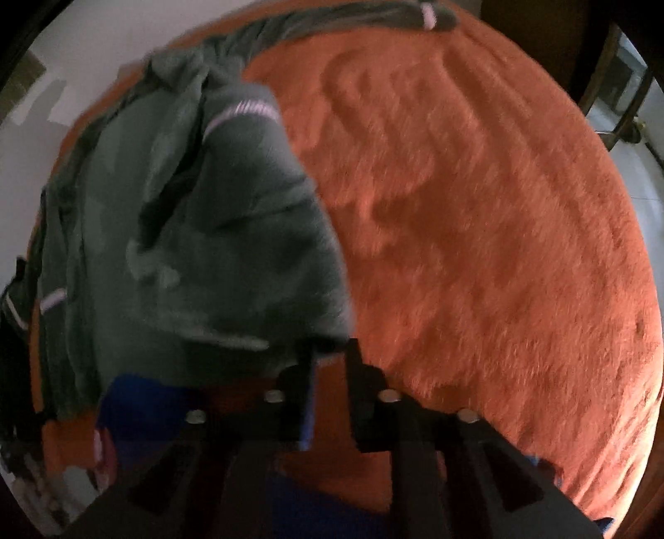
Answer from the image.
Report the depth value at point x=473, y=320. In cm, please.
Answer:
13.7 cm
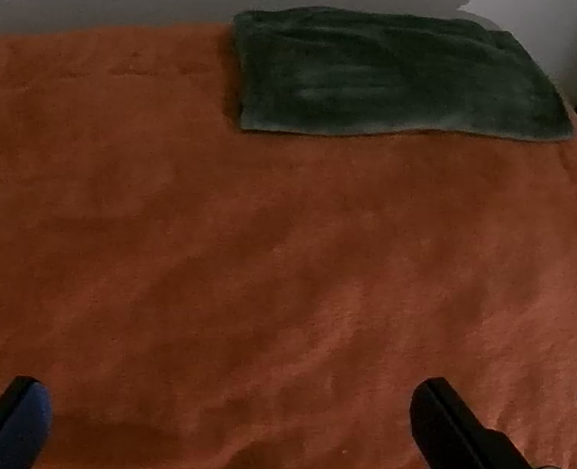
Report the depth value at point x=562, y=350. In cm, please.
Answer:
46.4 cm
